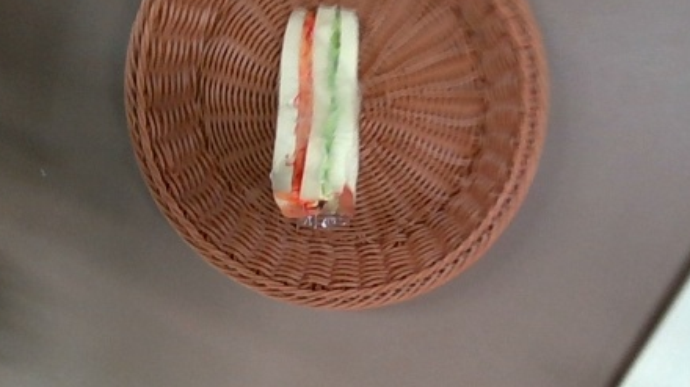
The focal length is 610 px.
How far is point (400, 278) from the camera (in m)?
0.450
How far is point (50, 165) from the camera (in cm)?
51.1
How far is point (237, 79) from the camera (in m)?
0.460
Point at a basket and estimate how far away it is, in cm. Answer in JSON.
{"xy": [452, 55], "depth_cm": 44.2}
